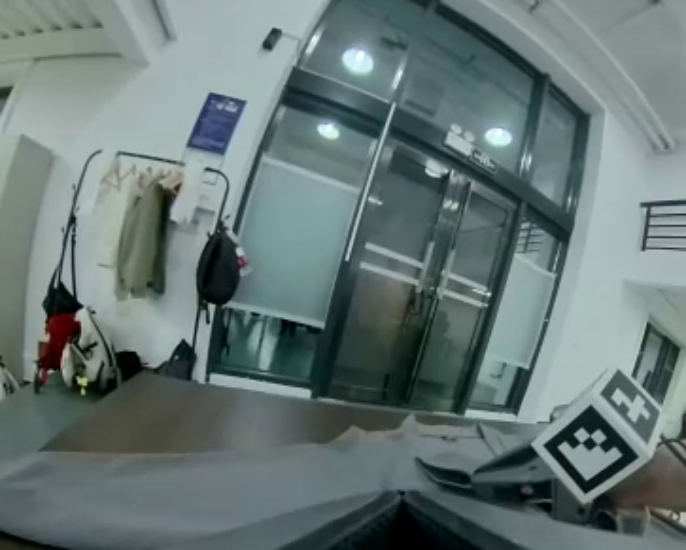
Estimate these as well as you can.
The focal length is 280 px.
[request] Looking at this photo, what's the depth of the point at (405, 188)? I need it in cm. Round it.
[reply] Approximately 257 cm
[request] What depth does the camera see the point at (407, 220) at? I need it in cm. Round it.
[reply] Approximately 258 cm
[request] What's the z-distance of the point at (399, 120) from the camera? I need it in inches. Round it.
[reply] Approximately 98 in
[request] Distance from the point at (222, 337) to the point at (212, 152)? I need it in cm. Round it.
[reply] Approximately 142 cm
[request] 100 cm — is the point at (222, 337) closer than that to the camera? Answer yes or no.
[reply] No
